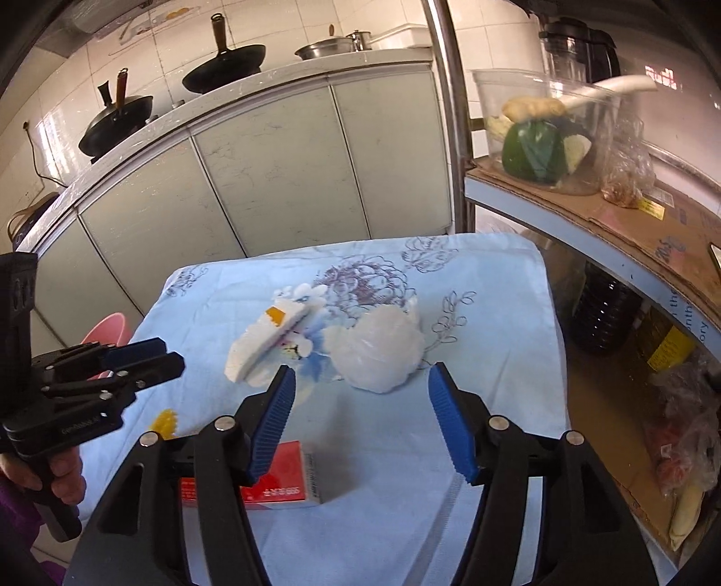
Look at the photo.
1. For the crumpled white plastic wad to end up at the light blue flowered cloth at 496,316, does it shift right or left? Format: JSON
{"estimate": "right"}
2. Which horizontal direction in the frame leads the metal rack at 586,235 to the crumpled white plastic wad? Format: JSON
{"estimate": "left"}
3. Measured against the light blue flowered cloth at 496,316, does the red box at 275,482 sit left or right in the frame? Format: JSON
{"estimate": "left"}
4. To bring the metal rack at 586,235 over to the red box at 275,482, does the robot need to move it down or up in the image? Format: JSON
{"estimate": "down"}
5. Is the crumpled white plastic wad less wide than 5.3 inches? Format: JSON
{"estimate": true}
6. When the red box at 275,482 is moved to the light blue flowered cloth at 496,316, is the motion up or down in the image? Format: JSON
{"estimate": "up"}
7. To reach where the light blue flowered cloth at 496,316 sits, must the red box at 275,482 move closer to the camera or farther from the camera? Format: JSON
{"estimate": "farther"}
